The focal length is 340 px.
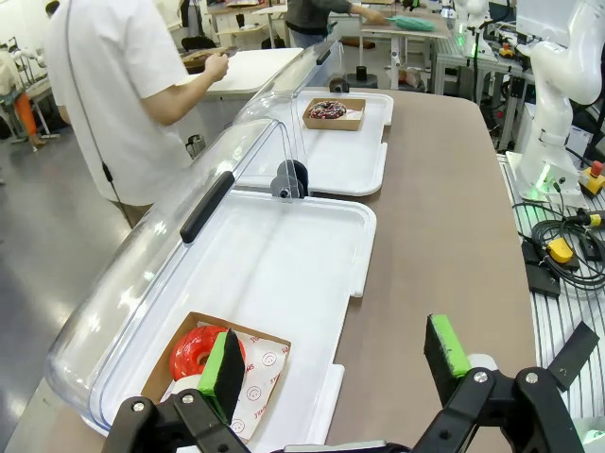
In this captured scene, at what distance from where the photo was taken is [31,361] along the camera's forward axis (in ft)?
4.27

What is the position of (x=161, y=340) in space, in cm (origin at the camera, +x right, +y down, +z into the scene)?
(-18.8, 14.8, 42.1)

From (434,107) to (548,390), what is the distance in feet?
3.05

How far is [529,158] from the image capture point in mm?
775

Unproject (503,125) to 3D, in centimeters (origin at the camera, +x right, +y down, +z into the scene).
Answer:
(146.7, -75.9, 210.3)

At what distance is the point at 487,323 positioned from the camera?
40.1 cm

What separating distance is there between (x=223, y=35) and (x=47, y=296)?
362.7cm

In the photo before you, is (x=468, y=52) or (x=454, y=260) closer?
(x=454, y=260)

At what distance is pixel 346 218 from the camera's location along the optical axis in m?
0.55

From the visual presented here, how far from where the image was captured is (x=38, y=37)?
2.89 m

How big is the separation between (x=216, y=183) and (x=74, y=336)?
0.20 meters

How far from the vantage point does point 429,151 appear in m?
0.70

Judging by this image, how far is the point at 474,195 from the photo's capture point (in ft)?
1.92

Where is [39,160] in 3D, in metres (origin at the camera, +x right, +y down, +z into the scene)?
(-2.917, -0.780, 2.982)

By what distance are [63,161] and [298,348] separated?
11.467 feet

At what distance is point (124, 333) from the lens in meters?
0.23

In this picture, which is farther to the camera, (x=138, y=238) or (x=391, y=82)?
(x=391, y=82)

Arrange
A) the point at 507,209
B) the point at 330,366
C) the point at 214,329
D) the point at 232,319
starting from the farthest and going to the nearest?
1. the point at 507,209
2. the point at 232,319
3. the point at 214,329
4. the point at 330,366

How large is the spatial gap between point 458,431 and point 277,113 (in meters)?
0.48

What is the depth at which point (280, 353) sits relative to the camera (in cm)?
38.8

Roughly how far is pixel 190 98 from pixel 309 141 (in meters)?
0.28

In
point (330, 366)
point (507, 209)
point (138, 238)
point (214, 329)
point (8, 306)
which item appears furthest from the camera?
point (8, 306)
